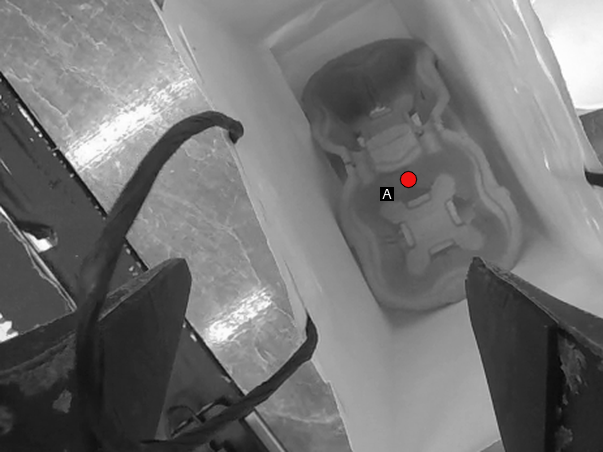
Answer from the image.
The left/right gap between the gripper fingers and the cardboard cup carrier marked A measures 0.053 m to the right.
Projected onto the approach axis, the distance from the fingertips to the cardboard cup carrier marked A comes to 0.153 m.
